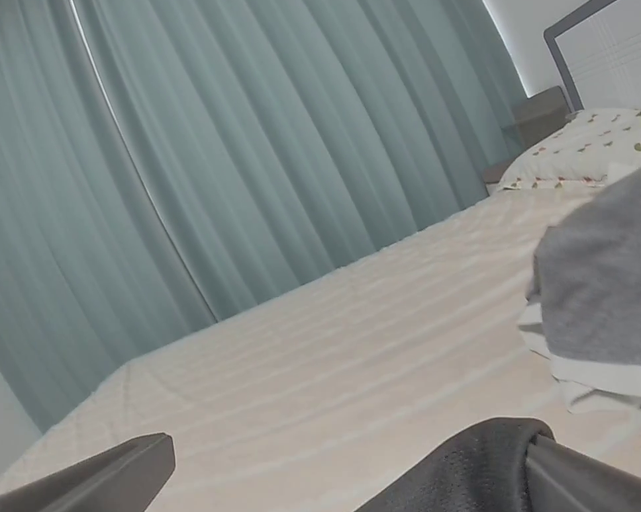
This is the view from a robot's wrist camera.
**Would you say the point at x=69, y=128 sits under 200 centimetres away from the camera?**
yes

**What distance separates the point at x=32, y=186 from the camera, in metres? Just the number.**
1.45

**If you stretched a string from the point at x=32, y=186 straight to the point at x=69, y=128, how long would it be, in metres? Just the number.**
0.39

